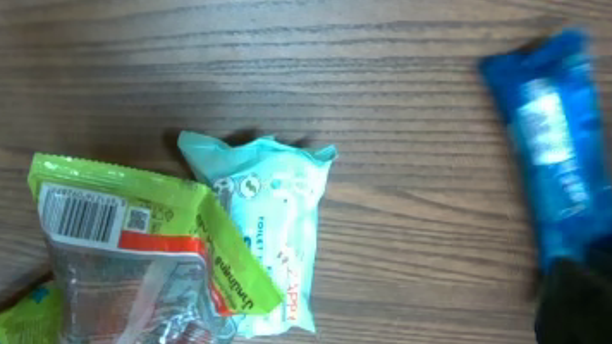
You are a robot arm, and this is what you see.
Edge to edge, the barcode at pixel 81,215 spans 2.3 cm.
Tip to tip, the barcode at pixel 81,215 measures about 3.4 cm.
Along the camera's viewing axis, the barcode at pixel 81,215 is 24.4 cm out.
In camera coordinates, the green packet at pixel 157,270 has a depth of 26.1 cm.
